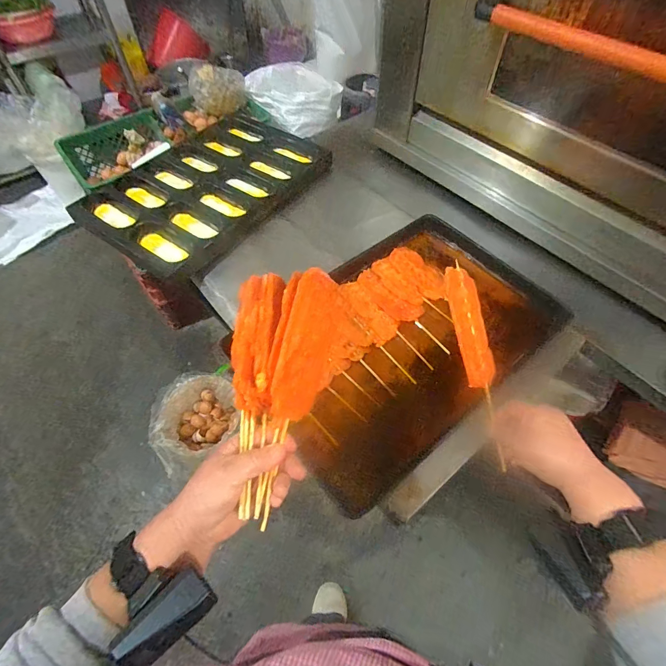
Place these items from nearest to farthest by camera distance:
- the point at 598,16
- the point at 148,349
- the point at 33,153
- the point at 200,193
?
the point at 598,16, the point at 200,193, the point at 148,349, the point at 33,153

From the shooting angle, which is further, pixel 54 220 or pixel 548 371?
pixel 54 220

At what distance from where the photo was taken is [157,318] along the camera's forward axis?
5.555ft

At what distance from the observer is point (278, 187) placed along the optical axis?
1.018m

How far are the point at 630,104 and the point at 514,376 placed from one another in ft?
1.972

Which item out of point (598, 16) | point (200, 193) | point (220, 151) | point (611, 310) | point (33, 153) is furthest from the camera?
point (33, 153)

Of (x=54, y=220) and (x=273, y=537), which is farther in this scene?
(x=54, y=220)

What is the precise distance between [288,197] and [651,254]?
874mm

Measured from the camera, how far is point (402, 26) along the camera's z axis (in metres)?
0.899

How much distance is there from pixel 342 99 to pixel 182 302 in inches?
44.31

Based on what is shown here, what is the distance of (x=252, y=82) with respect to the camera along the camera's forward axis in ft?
4.806

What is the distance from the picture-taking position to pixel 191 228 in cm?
92.7

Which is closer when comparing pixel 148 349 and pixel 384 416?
pixel 384 416

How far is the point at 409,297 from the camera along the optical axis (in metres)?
0.820

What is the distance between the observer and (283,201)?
1.005 m

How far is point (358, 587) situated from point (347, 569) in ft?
0.198

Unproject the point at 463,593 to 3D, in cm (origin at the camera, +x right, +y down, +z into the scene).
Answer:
(40.8, 81.6, 115.1)

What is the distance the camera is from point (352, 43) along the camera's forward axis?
2.001 m

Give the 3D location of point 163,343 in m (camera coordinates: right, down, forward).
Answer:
(-0.795, 0.050, 1.722)

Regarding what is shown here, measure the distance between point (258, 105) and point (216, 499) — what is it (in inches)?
56.26

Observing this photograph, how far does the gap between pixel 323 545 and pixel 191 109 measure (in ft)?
5.402

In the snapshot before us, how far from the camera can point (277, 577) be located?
3.841ft

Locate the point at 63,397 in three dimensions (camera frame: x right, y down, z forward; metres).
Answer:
(-1.160, 0.278, 1.579)
